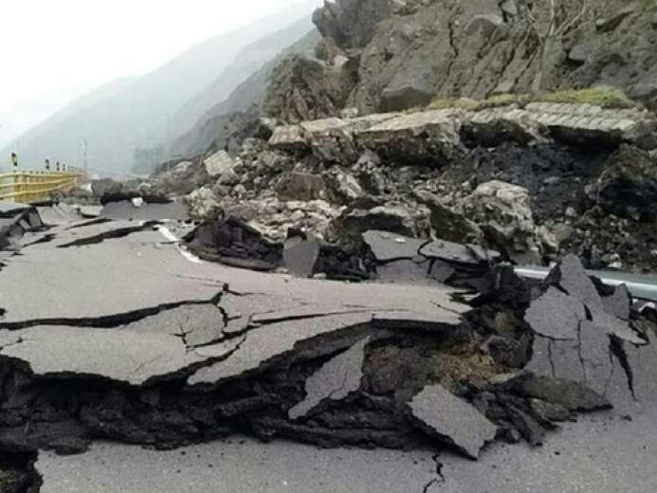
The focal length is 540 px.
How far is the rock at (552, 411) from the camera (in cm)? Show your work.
Endpoints: (528, 402), (571, 415)
Actual size ~ 31.0 cm
Size in the image = sqrt((571 - 528)**2 + (415 - 402)**2) = 45 px
Distance from the camera = focal length * actual size / size in the image = 540 * 31.0 / 45 = 372.0 cm
